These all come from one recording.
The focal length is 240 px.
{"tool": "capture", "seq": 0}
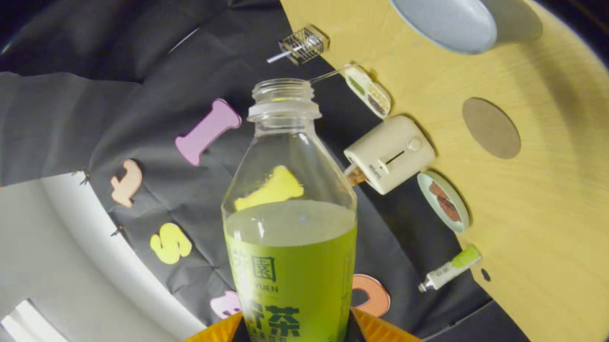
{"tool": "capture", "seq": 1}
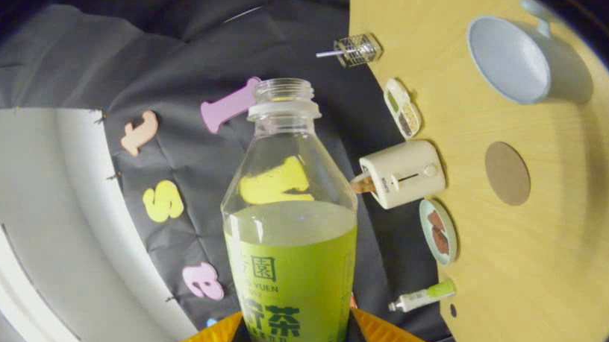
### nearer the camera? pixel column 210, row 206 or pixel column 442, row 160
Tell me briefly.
I'd say pixel column 442, row 160.

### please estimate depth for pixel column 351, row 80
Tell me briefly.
Close to 763 mm.

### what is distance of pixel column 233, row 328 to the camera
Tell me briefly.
The depth is 90 mm.

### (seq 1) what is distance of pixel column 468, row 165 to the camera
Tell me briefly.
Approximately 443 mm.

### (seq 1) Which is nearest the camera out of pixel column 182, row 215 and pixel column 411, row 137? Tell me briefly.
I'd say pixel column 411, row 137.

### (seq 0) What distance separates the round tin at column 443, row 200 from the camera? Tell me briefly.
Close to 621 mm.

